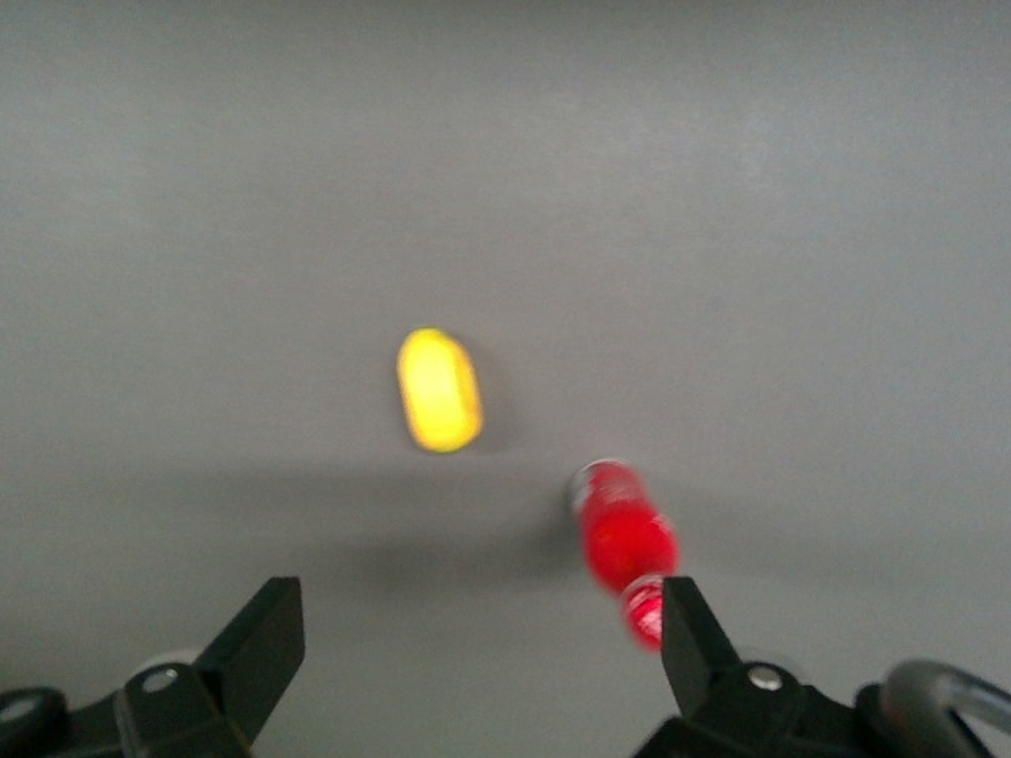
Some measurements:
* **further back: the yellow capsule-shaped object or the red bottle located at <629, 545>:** yellow capsule-shaped object
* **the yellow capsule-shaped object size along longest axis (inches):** 3.3
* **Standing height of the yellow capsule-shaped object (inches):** 2.2
